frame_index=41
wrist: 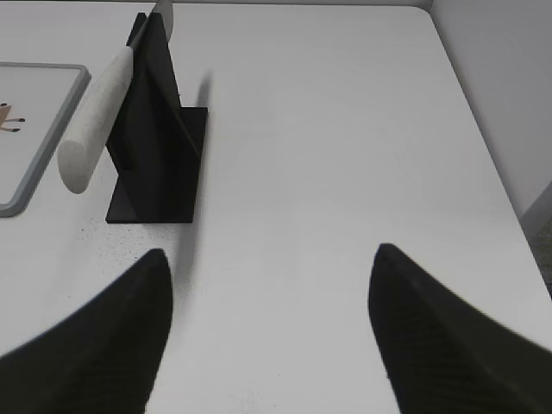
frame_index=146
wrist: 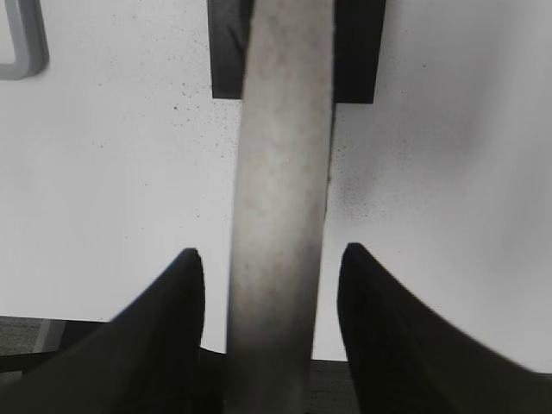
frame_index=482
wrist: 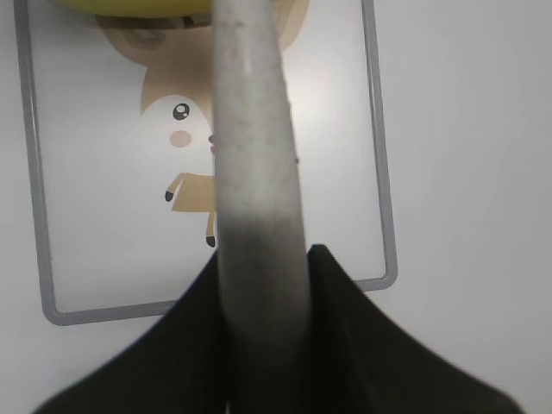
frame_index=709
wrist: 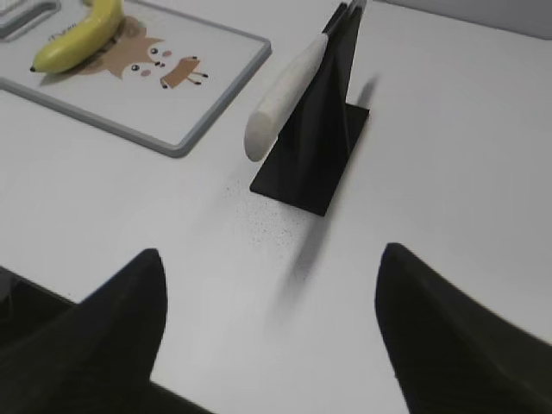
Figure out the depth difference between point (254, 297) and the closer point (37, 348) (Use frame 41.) 10.8 inches
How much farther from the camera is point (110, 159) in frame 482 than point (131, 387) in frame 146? 8.0 inches
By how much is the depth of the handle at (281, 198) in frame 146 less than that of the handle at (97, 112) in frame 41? 7.5 inches
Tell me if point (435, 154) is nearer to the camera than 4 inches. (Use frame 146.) Nope
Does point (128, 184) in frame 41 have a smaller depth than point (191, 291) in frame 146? Nope
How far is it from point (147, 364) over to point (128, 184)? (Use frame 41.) 10.3 inches
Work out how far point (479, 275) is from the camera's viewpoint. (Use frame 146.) 10.2 inches
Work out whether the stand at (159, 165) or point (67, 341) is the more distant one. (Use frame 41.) The stand at (159, 165)
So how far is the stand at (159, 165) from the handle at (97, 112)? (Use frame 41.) 4.8 inches
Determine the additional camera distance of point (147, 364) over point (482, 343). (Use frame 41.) 1.1 inches
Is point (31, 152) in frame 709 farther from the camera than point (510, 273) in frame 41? Yep
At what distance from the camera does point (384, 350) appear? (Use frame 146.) 3.2 inches
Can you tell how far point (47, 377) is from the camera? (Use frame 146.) 2.5 inches
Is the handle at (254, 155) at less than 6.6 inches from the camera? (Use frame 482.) Yep
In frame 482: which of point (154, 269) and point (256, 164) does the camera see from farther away Point (154, 269)
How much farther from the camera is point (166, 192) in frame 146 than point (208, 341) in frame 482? 6.5 inches
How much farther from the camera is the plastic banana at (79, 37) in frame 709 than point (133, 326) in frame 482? 9.1 inches
